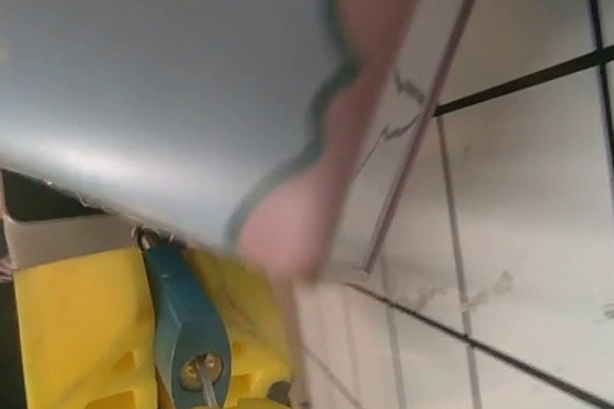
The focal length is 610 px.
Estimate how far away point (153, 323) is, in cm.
11.1
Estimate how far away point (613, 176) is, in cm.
16.0
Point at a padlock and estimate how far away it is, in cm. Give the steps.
Location: (186, 322)
Opposite edges: (156, 324), (221, 317)
Size in pixels = sqrt((221 - 156)^2 + (324 - 317)^2) = 65 px
Actual size: about 1.2 cm
Depth = focal length * actual size / size in pixels = 610 * 1.2 / 65 = 11.3 cm
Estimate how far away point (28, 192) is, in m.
0.188
